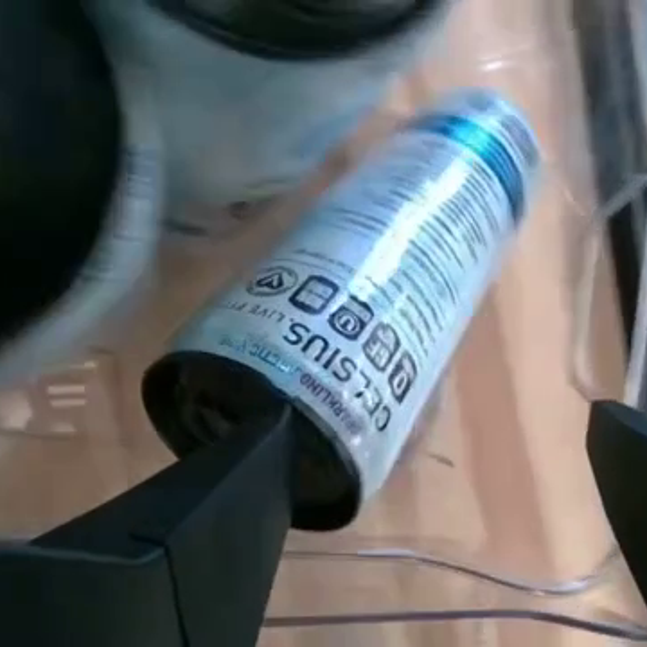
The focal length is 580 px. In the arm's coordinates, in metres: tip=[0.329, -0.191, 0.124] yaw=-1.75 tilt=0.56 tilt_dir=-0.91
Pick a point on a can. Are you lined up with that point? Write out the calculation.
Can: pixel (327, 335)
Going straight down, the gripper lands at: (296, 386)
Offset right in the image ~ -0.019 m (measured in the arm's xy plane; from this camera angle, the point appears right of the landing spot)
Offset up in the image ~ 0.017 m
Image right, in the arm's axes = (cos(yaw), sin(yaw)) = (cos(-1.75), sin(-1.75)) = (-0.178, -0.984)
Image up, in the arm's axes = (-sin(yaw), cos(yaw)) = (0.984, -0.178)
Move = offset right * image right + offset up * image up = -0.019 * (-0.178, -0.984) + 0.017 * (0.984, -0.178) = (0.020, 0.016) m
Target = tip + move = (0.329, -0.191) + (0.020, 0.016) = (0.349, -0.175) m
Distance to move = sqrt(0.020**2 + 0.016**2) = 0.026 m
Lined up (within 0.02 m)? 0.026 >= 0.02, so no
